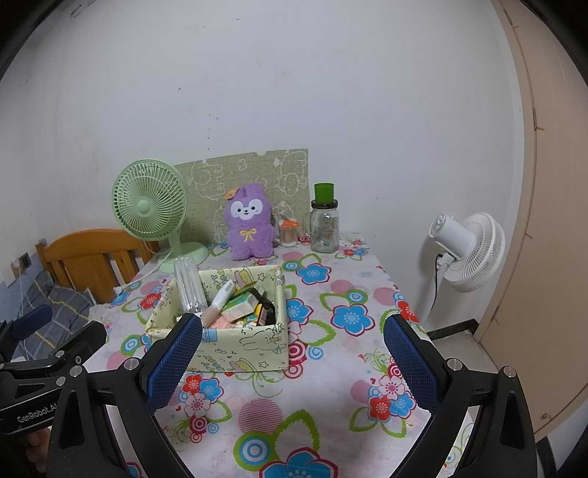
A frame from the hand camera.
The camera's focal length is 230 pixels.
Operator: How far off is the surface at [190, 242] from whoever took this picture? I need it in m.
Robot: 0.708 m
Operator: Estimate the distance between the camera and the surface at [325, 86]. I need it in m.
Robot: 0.542 m
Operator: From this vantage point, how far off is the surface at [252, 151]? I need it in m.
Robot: 0.625 m
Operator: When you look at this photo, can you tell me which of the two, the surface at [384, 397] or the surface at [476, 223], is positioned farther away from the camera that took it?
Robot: The surface at [476, 223]
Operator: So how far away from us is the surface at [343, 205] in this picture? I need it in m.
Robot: 0.711 m
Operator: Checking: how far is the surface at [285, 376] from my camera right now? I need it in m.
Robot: 0.293 m
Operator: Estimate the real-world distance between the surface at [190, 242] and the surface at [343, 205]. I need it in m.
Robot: 0.524 m
